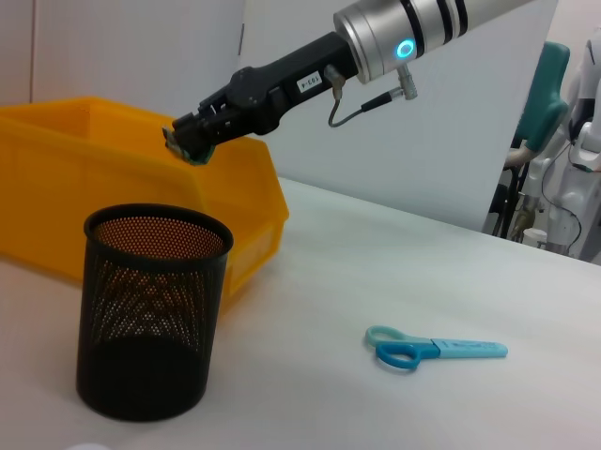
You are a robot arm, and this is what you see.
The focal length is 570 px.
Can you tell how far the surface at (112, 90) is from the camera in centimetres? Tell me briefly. Roughly 59.0 centimeters from the viewpoint.
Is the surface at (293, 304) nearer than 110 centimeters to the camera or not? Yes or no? yes
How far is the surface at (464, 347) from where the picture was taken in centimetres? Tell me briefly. Estimated at 46.1 centimeters.
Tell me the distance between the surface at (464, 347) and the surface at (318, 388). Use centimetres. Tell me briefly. 14.1 centimeters or so.
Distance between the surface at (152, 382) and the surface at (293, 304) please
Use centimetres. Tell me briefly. Looks like 18.8 centimeters.
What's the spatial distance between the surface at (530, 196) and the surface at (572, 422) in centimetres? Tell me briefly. Roughly 198.3 centimeters in a straight line.
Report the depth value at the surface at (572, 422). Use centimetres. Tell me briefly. 40.5 centimeters.
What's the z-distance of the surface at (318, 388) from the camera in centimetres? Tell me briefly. 38.7 centimeters.
